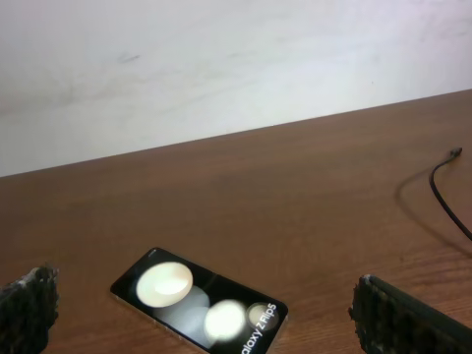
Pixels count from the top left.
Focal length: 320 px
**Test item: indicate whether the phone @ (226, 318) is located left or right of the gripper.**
To line up with the phone @ (226, 318), the gripper must shift right.

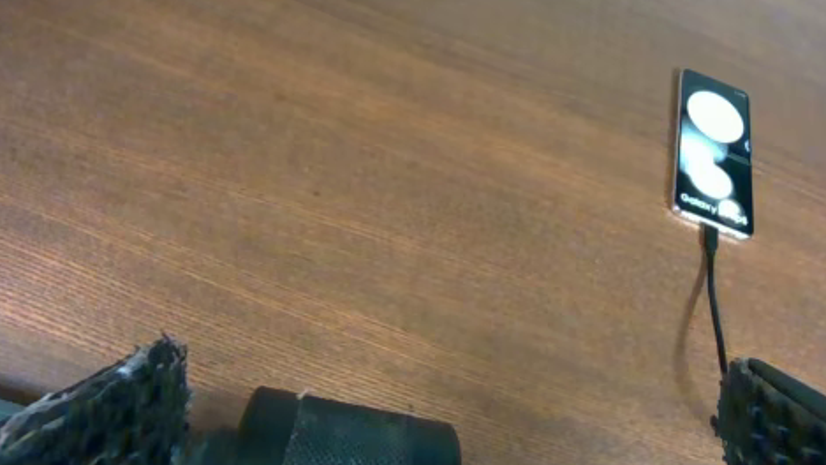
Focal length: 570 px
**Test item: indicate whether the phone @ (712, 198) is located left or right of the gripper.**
To line up with the phone @ (712, 198), the gripper must shift right.

